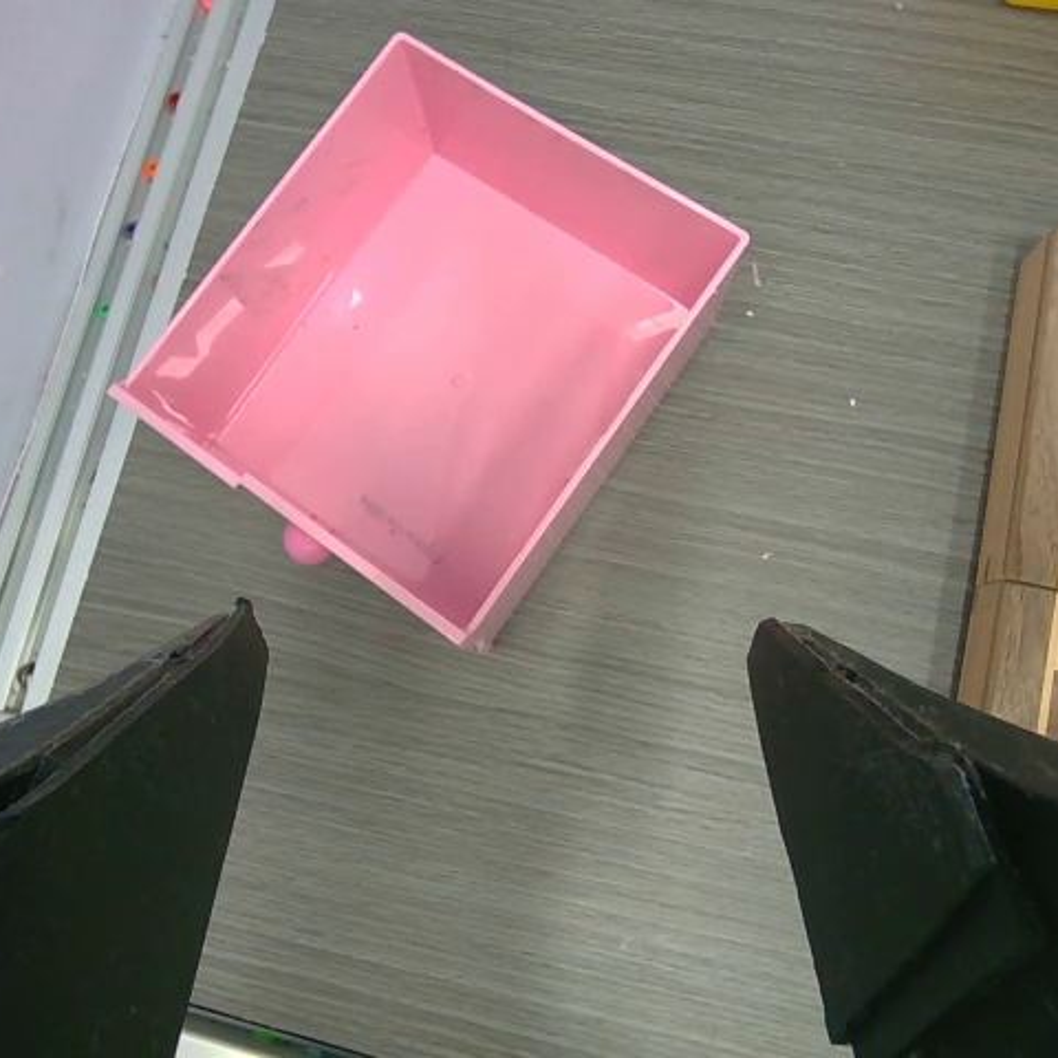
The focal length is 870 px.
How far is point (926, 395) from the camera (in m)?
0.346
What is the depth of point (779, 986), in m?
0.312
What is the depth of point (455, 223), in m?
0.368
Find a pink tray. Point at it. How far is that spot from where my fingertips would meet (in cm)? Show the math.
Where the fingertips would meet: pixel (511, 640), depth ≈ 14.9 cm
Pink tray: pixel (466, 331), depth ≈ 36.0 cm
Ahead = object depth − fingertip depth = 36.0 − 14.9 = 21.1 cm
Right of the fingertips ≈ -2.4 cm
Down from the fingertips ≈ -10.2 cm
Distance = √(ahead² + right² + down²) = √(21.1² + (-2.4)² + (-10.2)²) = 23.6 cm
